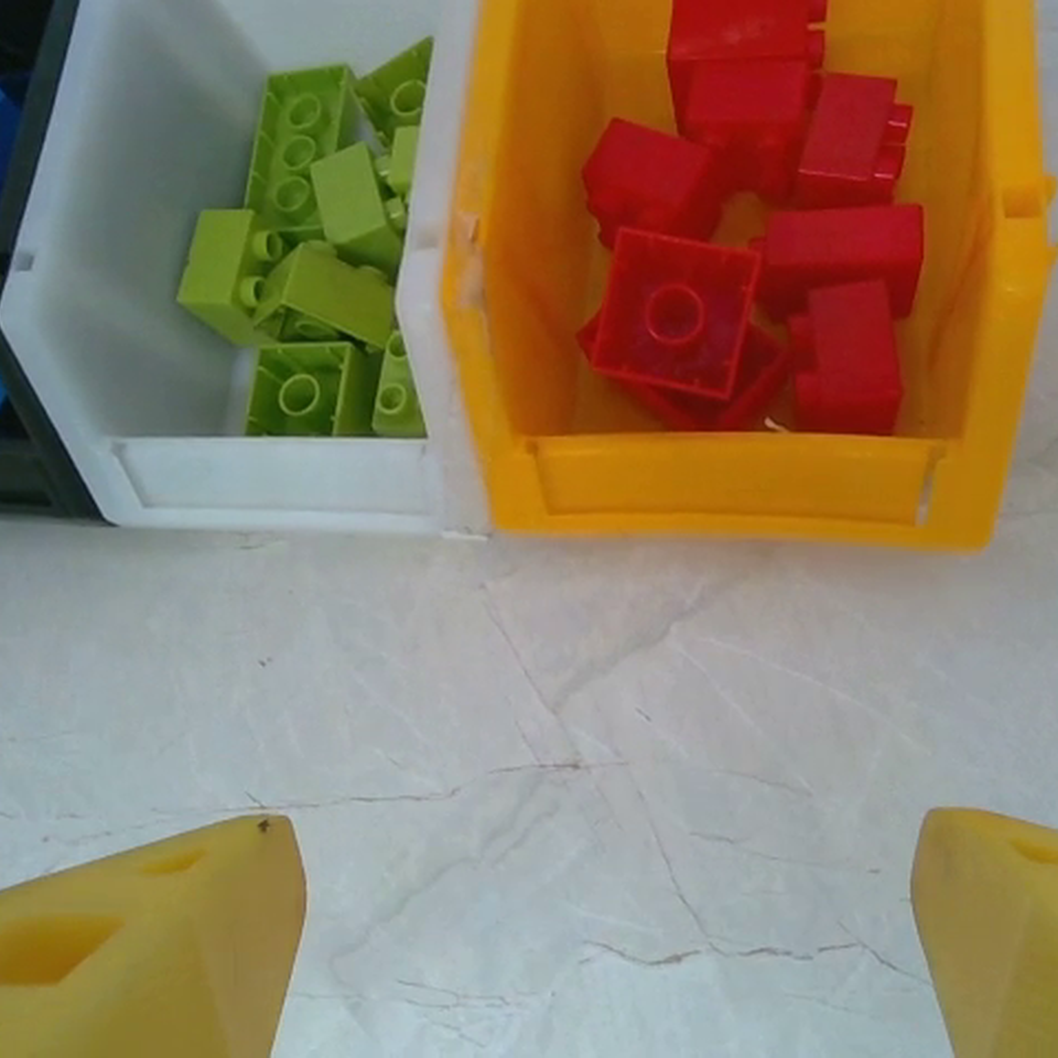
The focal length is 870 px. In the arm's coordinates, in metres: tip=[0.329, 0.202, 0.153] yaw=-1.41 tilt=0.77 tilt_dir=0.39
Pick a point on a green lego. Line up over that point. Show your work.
Green lego: pixel (236, 252)
Spot straight below the gripper: (719, 817)
Error right in the image ≈ -0.134 m
Error up in the image ≈ 0.163 m
Image right, in the arm's axes = (cos(yaw), sin(yaw)) = (cos(-1.41), sin(-1.41)) = (0.160, -0.987)
Image up, in the arm's axes = (-sin(yaw), cos(yaw)) = (0.987, 0.160)
Move = error right × image right + error up × image up = -0.134 × (0.160, -0.987) + 0.163 × (0.987, 0.160) = (0.139, 0.158) m
New position = tip + move = (0.329, 0.202) + (0.139, 0.158) = (0.468, 0.360) m
Length of the move = √(0.139² + 0.158²) = 0.210 m
Lined up already (within 0.02 m)? 0.210 ≥ 0.02, so no
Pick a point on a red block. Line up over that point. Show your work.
Red block: pixel (849, 386)
Spot straight below the gripper: (719, 817)
Error right in the image ≈ 0.040 m
Error up in the image ≈ 0.100 m
Image right, in the arm's axes = (cos(yaw), sin(yaw)) = (cos(-1.41), sin(-1.41)) = (0.160, -0.987)
Image up, in the arm's axes = (-sin(yaw), cos(yaw)) = (0.987, 0.160)
Move = error right × image right + error up × image up = 0.040 × (0.160, -0.987) + 0.100 × (0.987, 0.160) = (0.105, -0.023) m
New position = tip + move = (0.329, 0.202) + (0.105, -0.023) = (0.434, 0.179) m
Length of the move = √(0.105² + (-0.023)²) = 0.107 m
Lined up already (within 0.02 m)? 0.107 ≥ 0.02, so no
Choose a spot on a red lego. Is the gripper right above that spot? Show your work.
Red lego: pixel (653, 181)
Spot straight below the gripper: (719, 817)
Error right in the image ≈ -0.006 m
Error up in the image ≈ 0.163 m
Image right, in the arm's axes = (cos(yaw), sin(yaw)) = (cos(-1.41), sin(-1.41)) = (0.160, -0.987)
Image up, in the arm's axes = (-sin(yaw), cos(yaw)) = (0.987, 0.160)
Move = error right × image right + error up × image up = -0.006 × (0.160, -0.987) + 0.163 × (0.987, 0.160) = (0.160, 0.032) m
New position = tip + move = (0.329, 0.202) + (0.160, 0.032) = (0.489, 0.234) m
Length of the move = √(0.160² + 0.032²) = 0.163 m
Lined up (within 0.02 m)? 0.163 ≥ 0.02, so no
